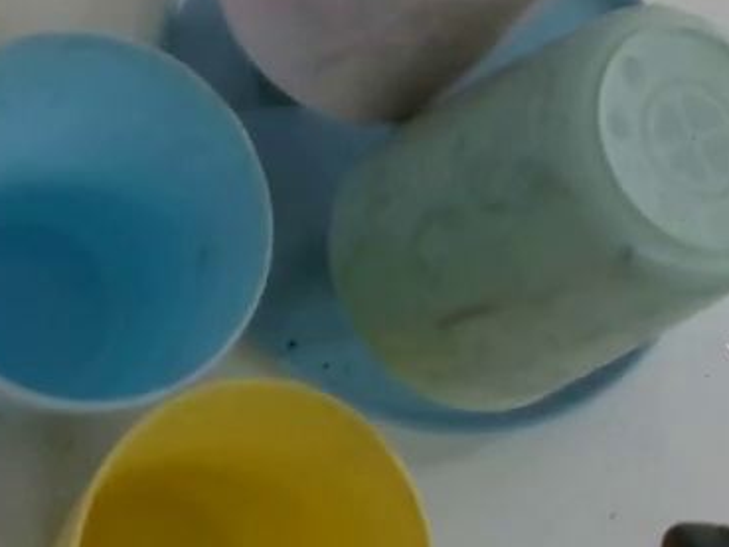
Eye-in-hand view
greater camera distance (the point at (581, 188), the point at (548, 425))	The point at (548, 425)
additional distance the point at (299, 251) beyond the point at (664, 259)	4.7 inches
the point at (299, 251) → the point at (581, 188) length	5.4 inches
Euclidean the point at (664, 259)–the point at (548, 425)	5.9 inches
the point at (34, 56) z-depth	10.5 inches
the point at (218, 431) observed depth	11.1 inches
